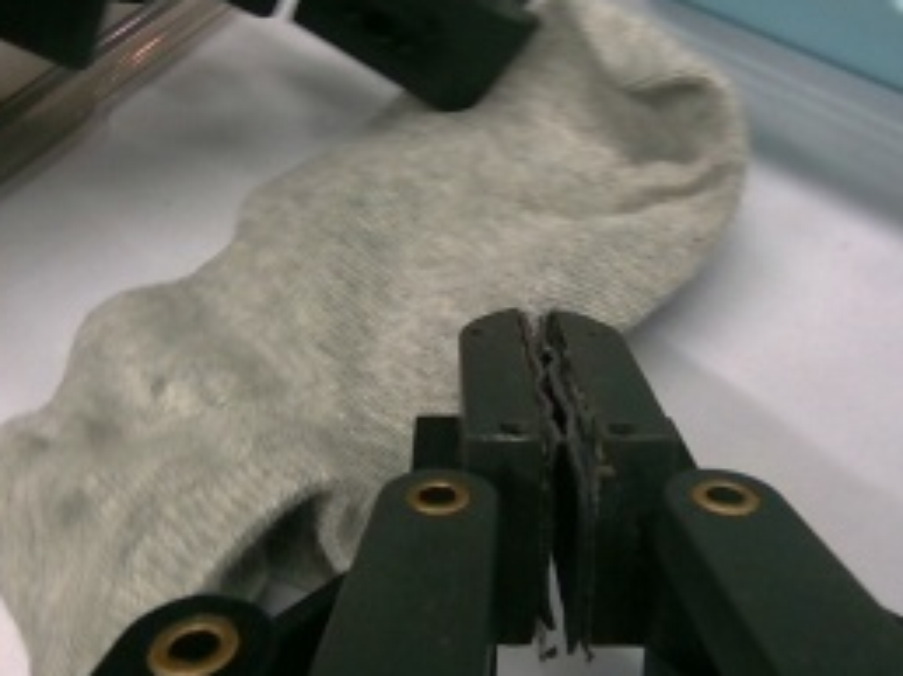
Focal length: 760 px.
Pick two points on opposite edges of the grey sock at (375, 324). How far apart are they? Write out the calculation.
Physical size ≈ 11.6 cm
Edges: (5, 596), (716, 74)
Size in pixels = √((716 − 5)² + (596 − 74)²) = 882 px
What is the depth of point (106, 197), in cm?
15.9
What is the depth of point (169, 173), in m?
0.160
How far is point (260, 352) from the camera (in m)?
0.111
